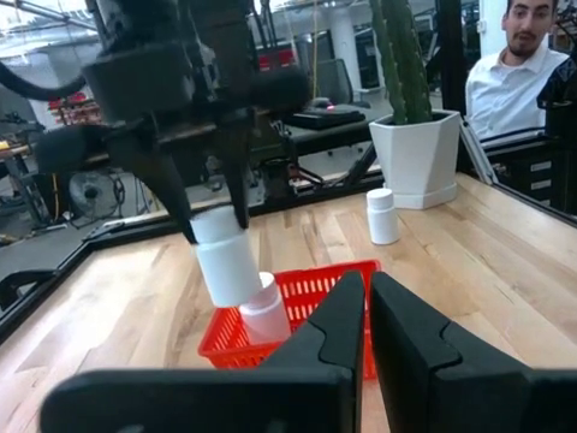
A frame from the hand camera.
The answer for where the white pot at (416,148) is vertically in the image relative to the green cactus is down.
To be horizontally centred in the photo, the white pot at (416,148) would need to move left.
